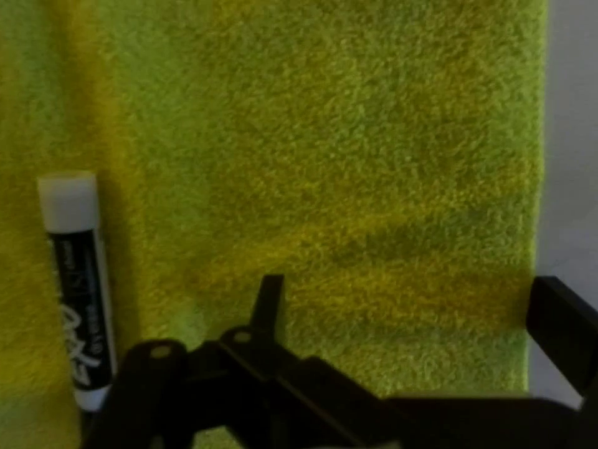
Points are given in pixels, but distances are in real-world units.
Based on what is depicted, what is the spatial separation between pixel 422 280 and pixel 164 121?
0.354 ft

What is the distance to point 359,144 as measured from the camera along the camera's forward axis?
0.506 feet

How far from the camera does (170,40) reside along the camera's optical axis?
0.507 feet

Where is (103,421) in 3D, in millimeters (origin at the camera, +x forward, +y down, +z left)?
(87, 37, 37)

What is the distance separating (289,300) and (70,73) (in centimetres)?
11.2

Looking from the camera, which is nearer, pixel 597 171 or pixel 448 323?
pixel 597 171

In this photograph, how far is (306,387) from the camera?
0.291 feet

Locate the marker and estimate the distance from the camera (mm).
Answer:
(81, 294), 181 mm

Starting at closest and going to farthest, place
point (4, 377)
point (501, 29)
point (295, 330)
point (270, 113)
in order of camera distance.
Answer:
point (501, 29) < point (270, 113) < point (295, 330) < point (4, 377)

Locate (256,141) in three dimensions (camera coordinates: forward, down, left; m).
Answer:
(0.160, -0.029, 0.014)

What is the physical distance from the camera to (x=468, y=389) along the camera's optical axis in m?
0.174

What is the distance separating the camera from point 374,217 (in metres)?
0.160

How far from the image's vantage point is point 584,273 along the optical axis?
0.506 feet

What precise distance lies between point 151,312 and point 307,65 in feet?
0.376

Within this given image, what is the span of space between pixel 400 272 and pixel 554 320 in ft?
0.169

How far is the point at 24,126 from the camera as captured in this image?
17.3cm

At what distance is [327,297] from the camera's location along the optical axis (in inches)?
6.79

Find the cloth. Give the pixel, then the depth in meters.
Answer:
(327,156), 0.157 meters
